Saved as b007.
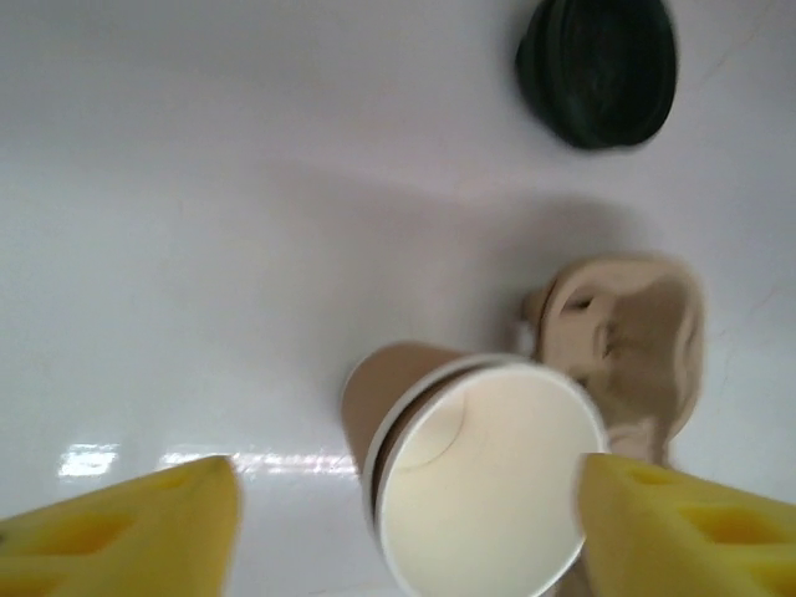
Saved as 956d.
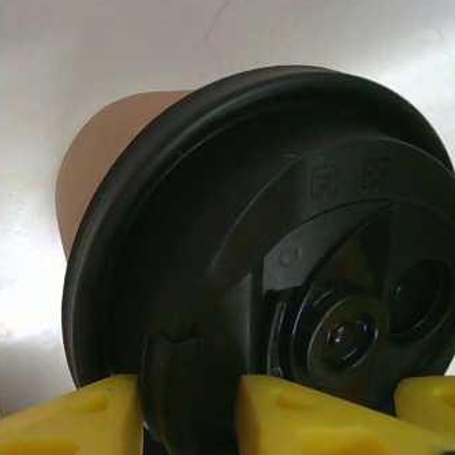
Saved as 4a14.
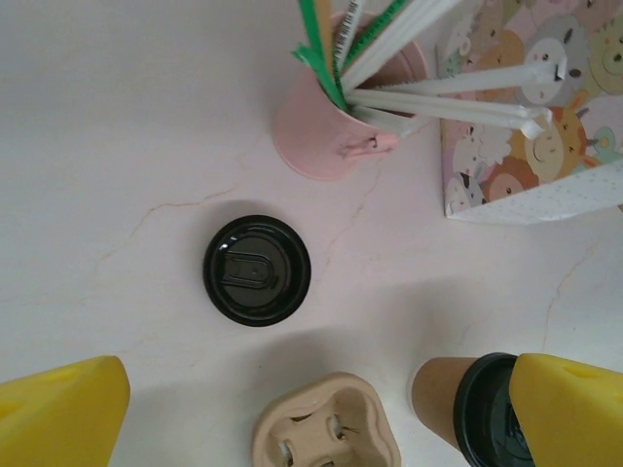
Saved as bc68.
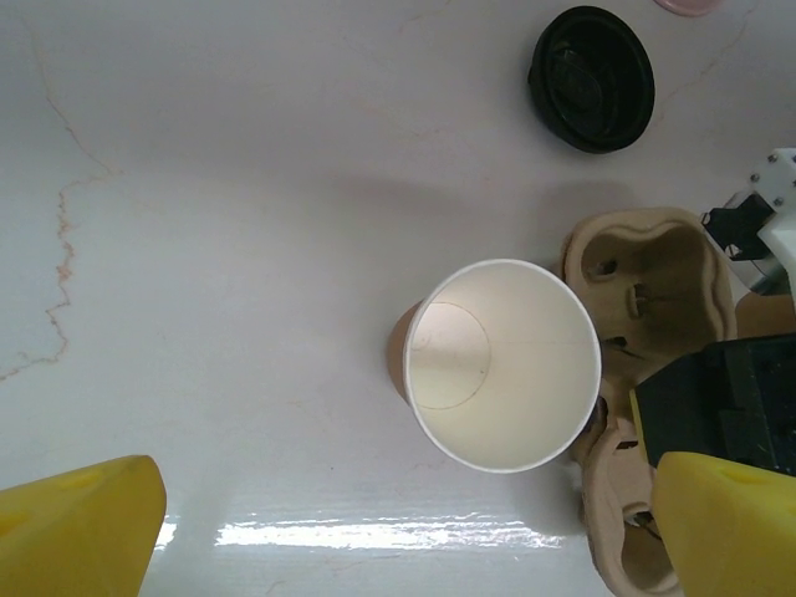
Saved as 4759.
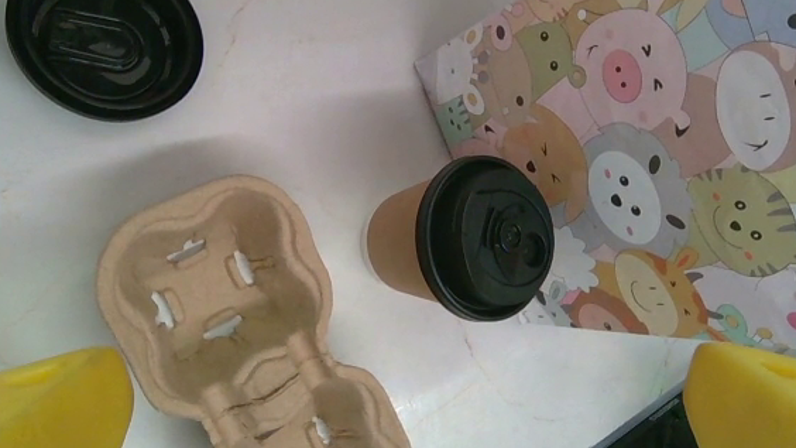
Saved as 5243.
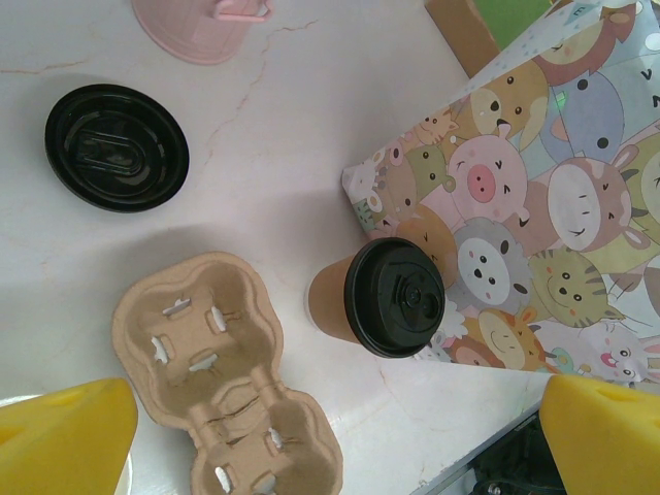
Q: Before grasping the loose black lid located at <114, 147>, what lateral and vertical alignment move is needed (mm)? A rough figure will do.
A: left 157 mm, up 11 mm
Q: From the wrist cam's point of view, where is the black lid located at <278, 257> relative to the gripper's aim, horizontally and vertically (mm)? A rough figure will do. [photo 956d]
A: right 13 mm, up 27 mm
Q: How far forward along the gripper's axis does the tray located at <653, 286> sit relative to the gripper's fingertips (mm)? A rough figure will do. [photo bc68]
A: 210 mm
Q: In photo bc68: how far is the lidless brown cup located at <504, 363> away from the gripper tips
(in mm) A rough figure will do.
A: 190 mm
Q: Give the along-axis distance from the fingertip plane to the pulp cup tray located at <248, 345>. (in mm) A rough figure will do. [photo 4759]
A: 147 mm
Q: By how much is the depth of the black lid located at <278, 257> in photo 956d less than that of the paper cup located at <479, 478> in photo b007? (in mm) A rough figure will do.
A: 124 mm
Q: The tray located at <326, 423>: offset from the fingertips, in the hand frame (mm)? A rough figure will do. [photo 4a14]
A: right 9 mm, down 210 mm, forward 149 mm
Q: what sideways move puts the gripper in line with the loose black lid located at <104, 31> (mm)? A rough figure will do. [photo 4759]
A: left 156 mm
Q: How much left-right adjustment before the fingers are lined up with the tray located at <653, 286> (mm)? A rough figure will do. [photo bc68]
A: right 157 mm
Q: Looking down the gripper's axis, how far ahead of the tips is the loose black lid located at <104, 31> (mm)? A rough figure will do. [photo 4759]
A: 219 mm
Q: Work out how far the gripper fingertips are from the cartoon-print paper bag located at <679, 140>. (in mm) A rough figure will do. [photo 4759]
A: 223 mm
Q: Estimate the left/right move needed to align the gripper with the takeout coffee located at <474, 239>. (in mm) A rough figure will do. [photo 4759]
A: right 36 mm
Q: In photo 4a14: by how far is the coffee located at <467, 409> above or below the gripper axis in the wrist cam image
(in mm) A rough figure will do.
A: down 157 mm
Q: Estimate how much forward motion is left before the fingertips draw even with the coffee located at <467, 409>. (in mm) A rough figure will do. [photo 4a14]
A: 120 mm
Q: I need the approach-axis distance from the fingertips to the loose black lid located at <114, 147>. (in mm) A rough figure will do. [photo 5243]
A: 219 mm
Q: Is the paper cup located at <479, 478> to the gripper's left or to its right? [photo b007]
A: right
